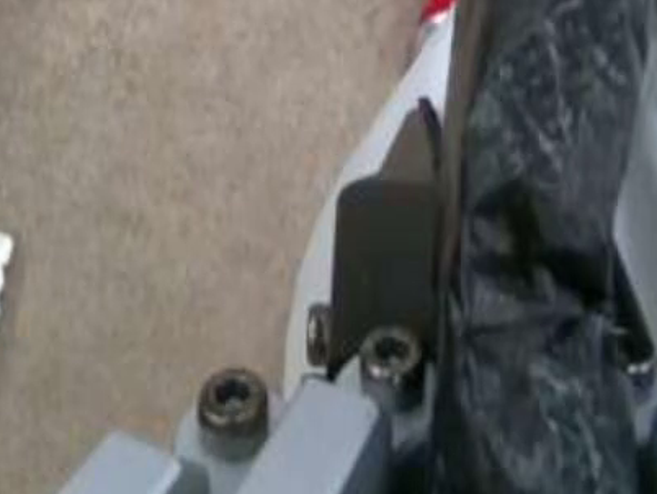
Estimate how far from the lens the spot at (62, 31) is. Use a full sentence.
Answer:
The depth of the spot at (62, 31) is 19.0 inches.
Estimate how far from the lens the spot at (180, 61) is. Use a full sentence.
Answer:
The depth of the spot at (180, 61) is 19.7 inches.
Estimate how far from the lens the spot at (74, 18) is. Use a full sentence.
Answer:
The depth of the spot at (74, 18) is 19.2 inches.
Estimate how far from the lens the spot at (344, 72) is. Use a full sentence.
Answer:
The depth of the spot at (344, 72) is 20.8 inches.
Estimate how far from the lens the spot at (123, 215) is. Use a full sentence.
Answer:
The depth of the spot at (123, 215) is 18.3 inches.
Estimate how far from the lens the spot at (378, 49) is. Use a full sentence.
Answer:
The depth of the spot at (378, 49) is 21.3 inches.
